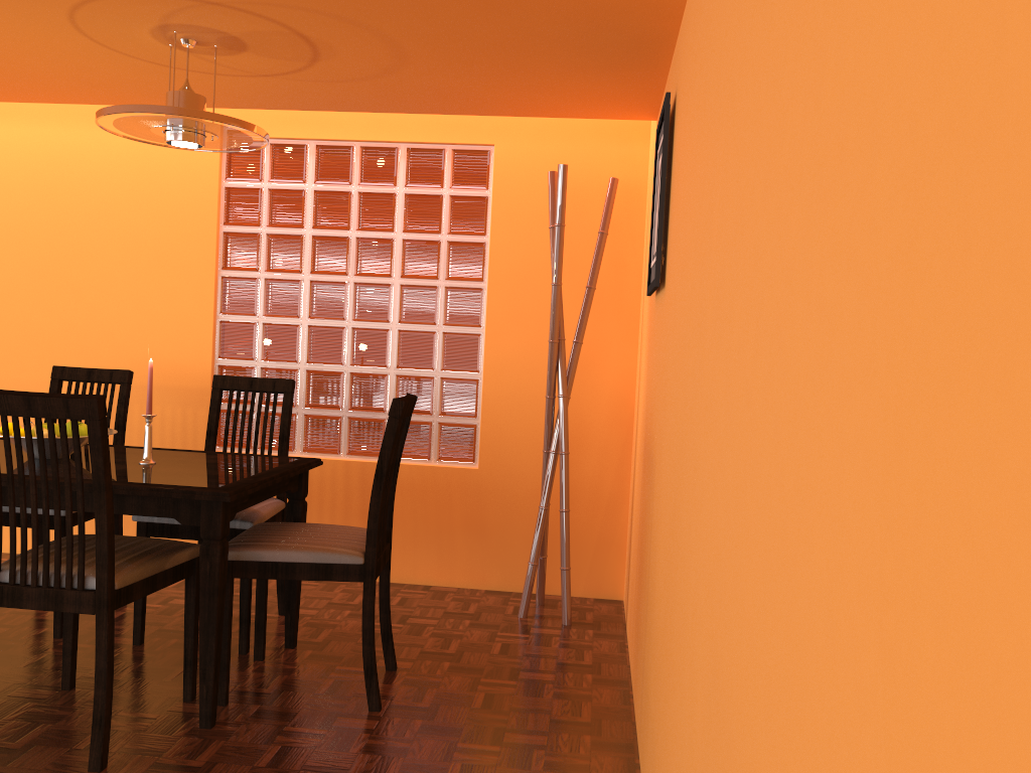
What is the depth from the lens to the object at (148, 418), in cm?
244.2
